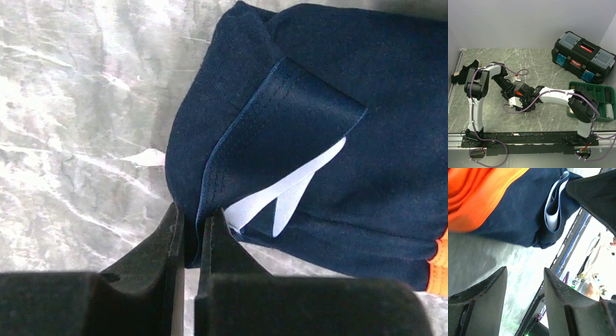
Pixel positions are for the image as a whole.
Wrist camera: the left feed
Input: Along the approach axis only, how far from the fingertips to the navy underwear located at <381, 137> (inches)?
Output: 0.6
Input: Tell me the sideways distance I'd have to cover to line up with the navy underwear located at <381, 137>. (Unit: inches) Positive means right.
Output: 2.8
